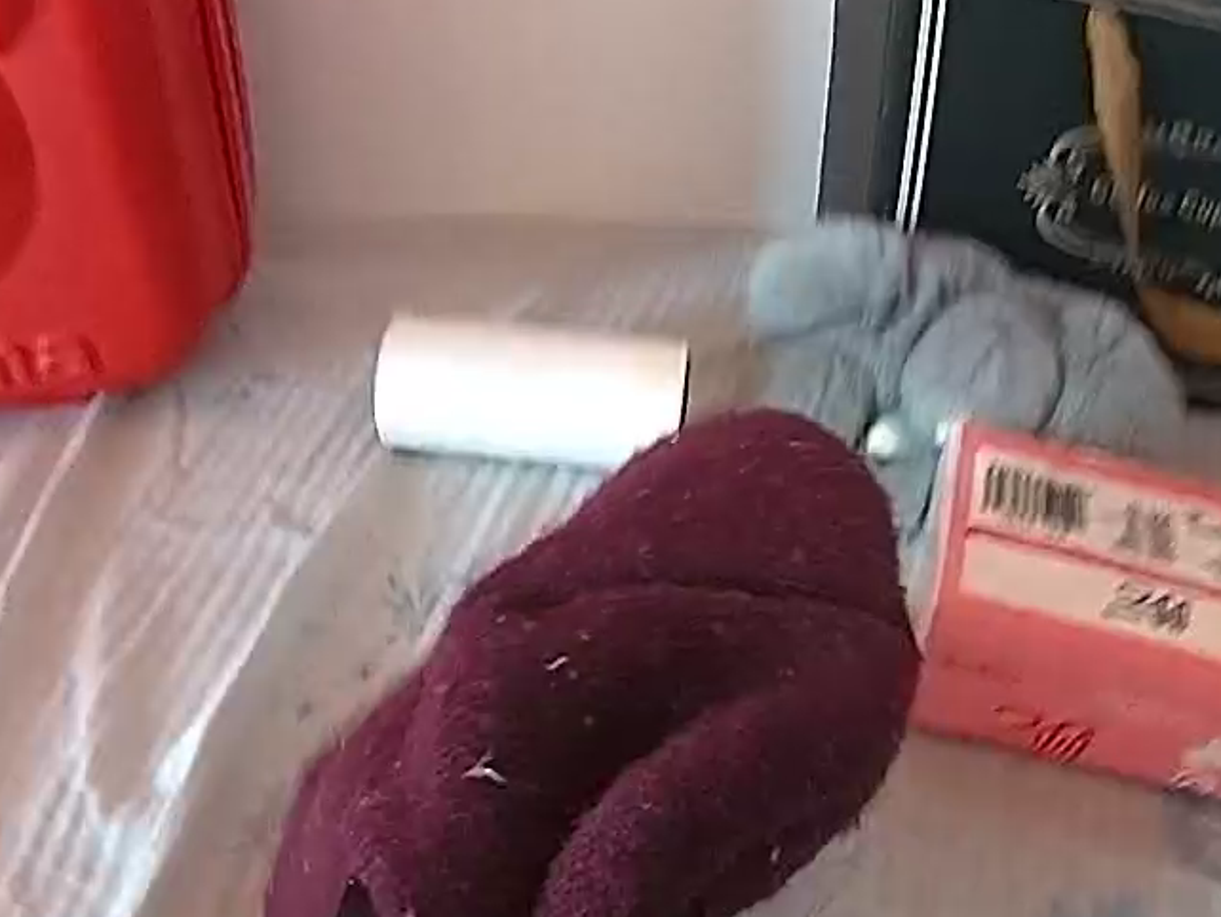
<question>Looking at this photo, is the small pink box at pixel (1119, 619) or the white roll at pixel (453, 387) farther from where the picture was taken?
Options: the white roll | the small pink box</question>
<answer>the white roll</answer>
<question>What is the true length of the white roll at pixel (453, 387), not its size in pixels?
Options: 5 centimeters | 36 centimeters | 10 centimeters | 19 centimeters</question>
<answer>10 centimeters</answer>
<question>Let me know the depth of the black gift box at pixel (1045, 69).
Options: 20 centimeters | 12 centimeters | 32 centimeters</question>
<answer>32 centimeters</answer>
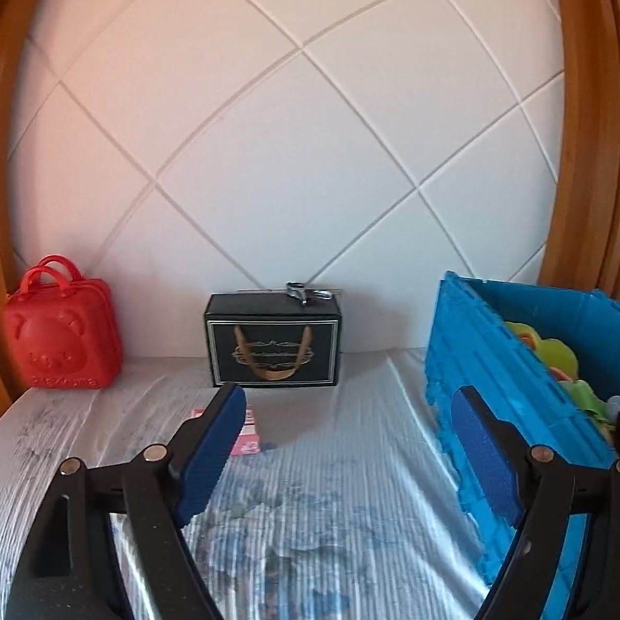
<question>Let me know the depth of the black gift box at pixel (263, 339).
Options: 116 centimeters | 206 centimeters | 66 centimeters</question>
<answer>66 centimeters</answer>
